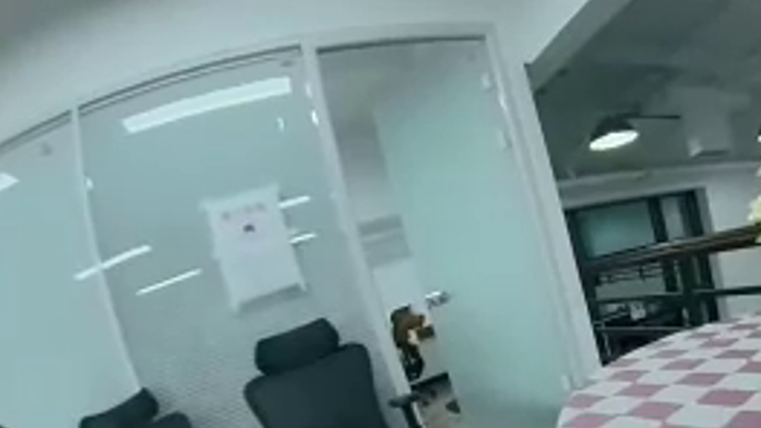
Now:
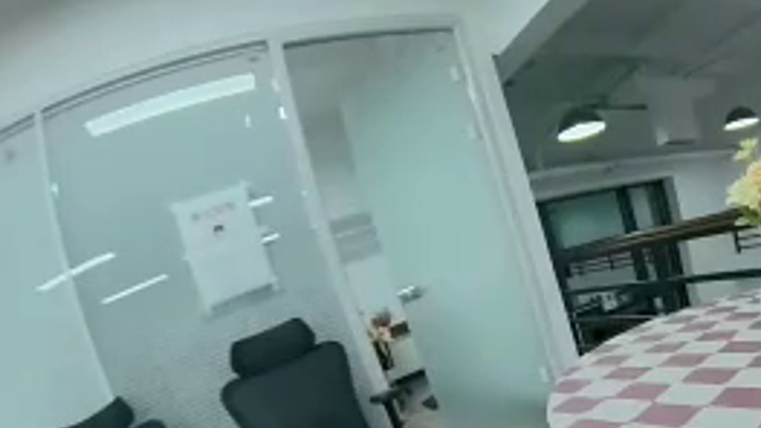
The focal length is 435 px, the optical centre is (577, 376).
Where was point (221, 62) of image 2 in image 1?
[256, 65]
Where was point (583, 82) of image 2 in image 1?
[615, 91]
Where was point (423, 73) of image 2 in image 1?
[455, 80]
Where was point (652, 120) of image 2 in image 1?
[685, 130]
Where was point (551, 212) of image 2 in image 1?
[581, 220]
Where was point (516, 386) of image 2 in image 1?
[538, 393]
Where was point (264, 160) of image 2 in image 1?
[295, 162]
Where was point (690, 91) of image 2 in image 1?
[724, 101]
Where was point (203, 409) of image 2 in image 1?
[227, 403]
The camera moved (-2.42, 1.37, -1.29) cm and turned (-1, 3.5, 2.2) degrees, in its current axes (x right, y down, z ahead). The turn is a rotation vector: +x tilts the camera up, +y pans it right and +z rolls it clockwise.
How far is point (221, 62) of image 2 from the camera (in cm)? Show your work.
Match in image 1: (256, 65)
Lens distortion: too large to triangulate
Depth ≈ 134.9 cm
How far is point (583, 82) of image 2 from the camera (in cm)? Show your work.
Match in image 1: (615, 91)
Lens distortion: too large to triangulate
Depth ≈ 446.6 cm
